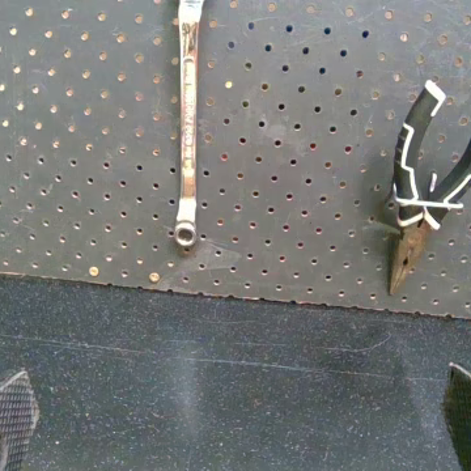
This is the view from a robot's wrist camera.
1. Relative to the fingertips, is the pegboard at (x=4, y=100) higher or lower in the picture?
higher
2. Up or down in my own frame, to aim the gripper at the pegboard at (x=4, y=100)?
up
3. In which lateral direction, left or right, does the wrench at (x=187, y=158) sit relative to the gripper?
left
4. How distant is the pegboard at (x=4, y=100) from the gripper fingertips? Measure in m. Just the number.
0.310
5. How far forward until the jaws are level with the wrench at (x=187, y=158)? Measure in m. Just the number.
0.236
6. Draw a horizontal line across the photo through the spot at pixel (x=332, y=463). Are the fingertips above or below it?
above
